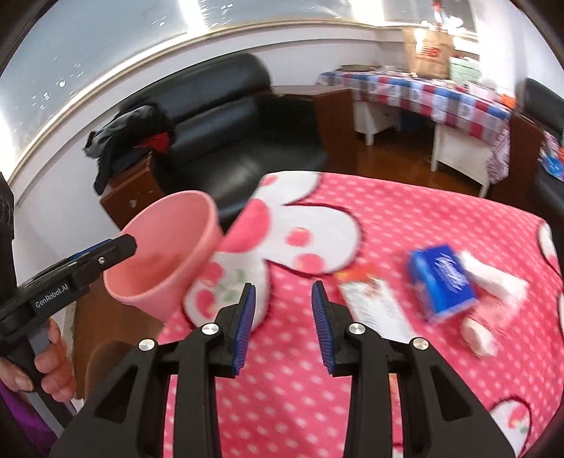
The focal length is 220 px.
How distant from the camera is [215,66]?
0.85m

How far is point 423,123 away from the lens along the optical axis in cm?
136.6

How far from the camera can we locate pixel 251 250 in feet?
0.89

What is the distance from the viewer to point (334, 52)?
1.23 metres

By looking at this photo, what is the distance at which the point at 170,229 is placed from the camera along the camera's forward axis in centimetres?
39.8

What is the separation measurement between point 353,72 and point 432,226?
147.1 centimetres

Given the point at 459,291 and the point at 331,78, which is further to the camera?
the point at 331,78

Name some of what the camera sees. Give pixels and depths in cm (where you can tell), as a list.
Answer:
- white crumpled tissue (494, 282)
- red-and-white wrapper (366, 296): 17.5 cm
- blue tissue pack (440, 282): 15.9 cm
- blanket (405, 218): 25.1 cm

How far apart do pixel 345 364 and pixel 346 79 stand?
1575 millimetres

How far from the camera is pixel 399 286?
19.6 cm

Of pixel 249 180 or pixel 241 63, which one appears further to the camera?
pixel 241 63

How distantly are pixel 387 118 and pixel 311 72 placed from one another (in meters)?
0.67

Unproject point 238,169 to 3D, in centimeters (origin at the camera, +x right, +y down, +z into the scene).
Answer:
(-16.4, -22.9, 76.1)

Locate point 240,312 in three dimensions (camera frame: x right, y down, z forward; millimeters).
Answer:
(-19, 36, 93)

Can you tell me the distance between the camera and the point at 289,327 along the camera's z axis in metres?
0.20

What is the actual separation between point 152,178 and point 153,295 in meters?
0.41

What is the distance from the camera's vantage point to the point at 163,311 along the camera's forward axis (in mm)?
245

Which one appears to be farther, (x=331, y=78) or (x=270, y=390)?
(x=331, y=78)
